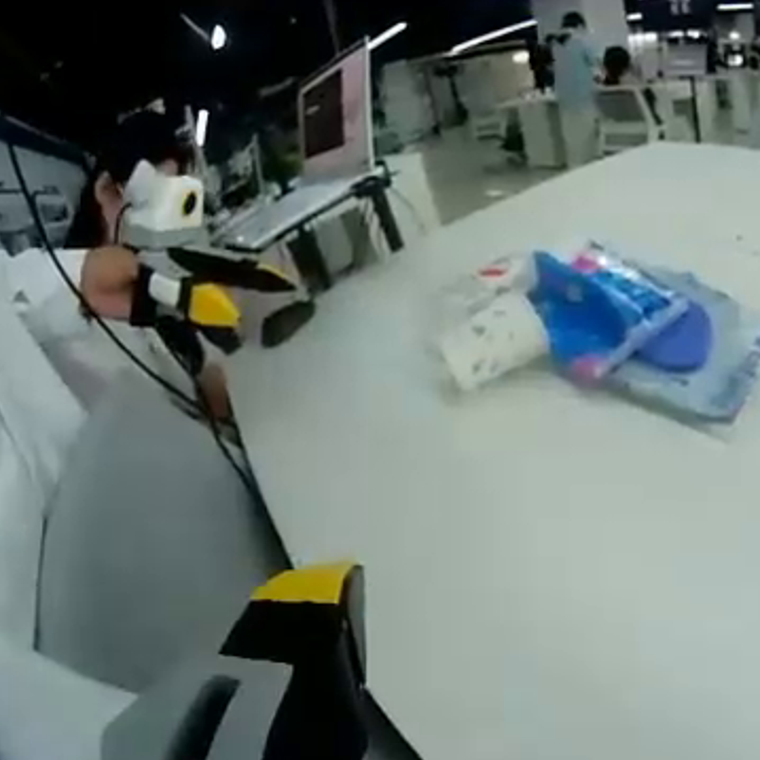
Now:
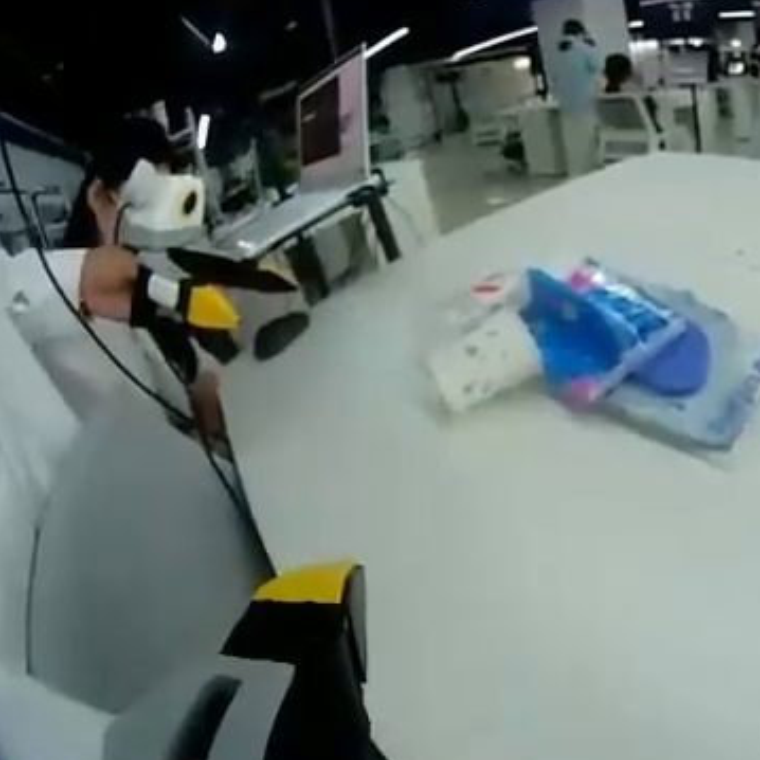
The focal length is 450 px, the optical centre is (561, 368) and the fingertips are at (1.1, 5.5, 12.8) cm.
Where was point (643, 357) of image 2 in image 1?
[647, 335]
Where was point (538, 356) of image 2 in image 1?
[545, 336]
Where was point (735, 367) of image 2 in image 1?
[737, 344]
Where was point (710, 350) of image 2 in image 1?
[712, 328]
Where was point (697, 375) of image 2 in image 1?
[699, 352]
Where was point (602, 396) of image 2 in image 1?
[607, 373]
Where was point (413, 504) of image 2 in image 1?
[423, 482]
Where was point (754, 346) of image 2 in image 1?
[756, 324]
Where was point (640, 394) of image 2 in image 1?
[644, 370]
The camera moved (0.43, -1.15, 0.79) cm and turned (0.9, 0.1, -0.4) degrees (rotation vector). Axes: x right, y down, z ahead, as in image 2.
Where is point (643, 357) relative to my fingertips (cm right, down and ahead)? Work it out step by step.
Same point in image 1: (647, 335)
Lens distortion: too large to triangulate
Estimated depth ≈ 33.0 cm
Right of the camera = (x - centre x) × depth / focal length = (643 - 561) × 33.0 / 450 = 6.0 cm
Down from the camera = (y - centre y) × depth / focal length = (357 - 368) × 33.0 / 450 = -0.8 cm
From the fingertips = (right, down, depth) - fingertips = (6.0, -0.8, 33.0) - (1.1, 5.5, 12.8) = (4.9, -6.3, 20.2) cm
Between the fingers? no
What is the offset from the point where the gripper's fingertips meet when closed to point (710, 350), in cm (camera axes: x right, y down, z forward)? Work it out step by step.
Same point in image 1: (712, 328)
Lens distortion: too large to triangulate
Estimated depth ≈ 34.1 cm
Right of the camera ≈ 11.7 cm
Down from the camera ≈ -1.4 cm
From the fingertips = (right, down, depth) - fingertips = (11.7, -1.4, 34.1) - (1.1, 5.5, 12.8) = (10.6, -6.9, 21.3) cm
Between the fingers? no
